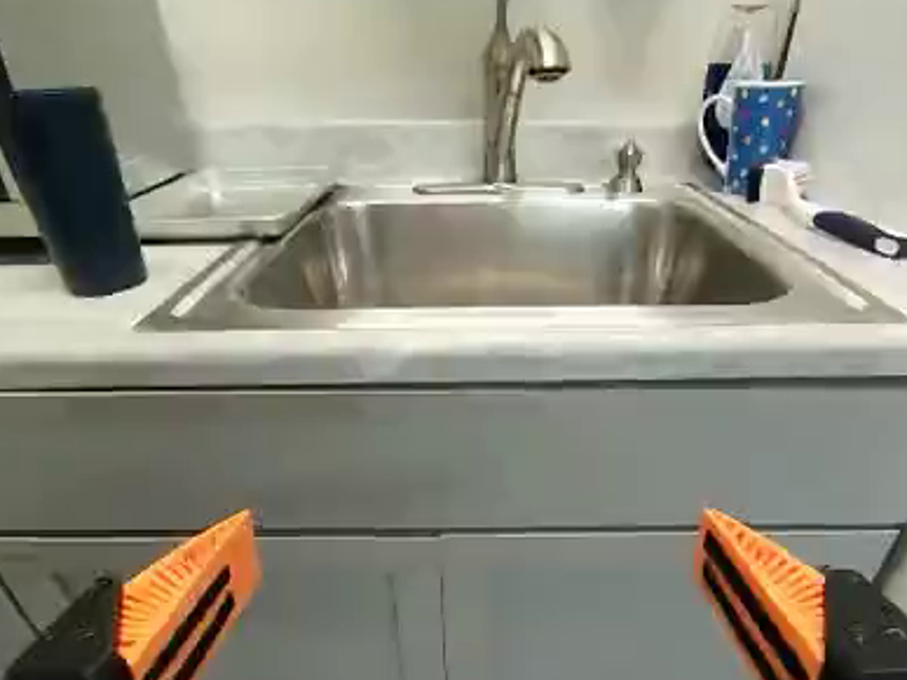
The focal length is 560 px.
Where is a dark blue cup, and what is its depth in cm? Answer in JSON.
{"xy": [78, 193], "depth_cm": 48.0}
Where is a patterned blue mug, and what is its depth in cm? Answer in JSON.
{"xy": [760, 134], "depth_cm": 77.0}
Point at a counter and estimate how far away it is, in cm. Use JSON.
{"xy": [638, 357], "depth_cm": 44.8}
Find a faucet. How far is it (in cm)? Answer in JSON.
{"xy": [514, 92], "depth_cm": 74.4}
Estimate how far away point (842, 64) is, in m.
0.688
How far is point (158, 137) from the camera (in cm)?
78.7
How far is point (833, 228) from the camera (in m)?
0.636
